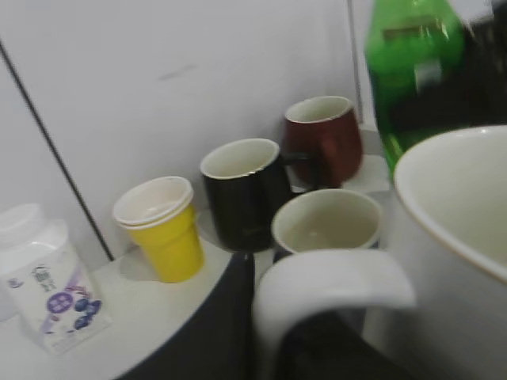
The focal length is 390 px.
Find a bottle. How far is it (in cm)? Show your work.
Location: (44, 277)
Edge pixels: (11, 209), (75, 344)
Apparent size = √((75 - 11)² + (344 - 209)²) = 149 px
True size ≈ 12.7 cm
Depth = focal length × true size / apparent size = 390 × 12.7 / 149 = 33.2 cm
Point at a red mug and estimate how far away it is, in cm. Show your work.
Location: (321, 124)
Edge pixels: (288, 149), (359, 136)
Apparent size = √((359 - 288)² + (149 - 136)²) = 72 px
True size ≈ 8.6 cm
Depth = focal length × true size / apparent size = 390 × 8.6 / 72 = 46.6 cm
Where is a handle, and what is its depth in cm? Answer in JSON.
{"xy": [291, 158], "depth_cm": 40.4}
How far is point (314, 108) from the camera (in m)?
0.49
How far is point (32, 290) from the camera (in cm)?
30.8
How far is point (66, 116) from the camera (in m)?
0.38
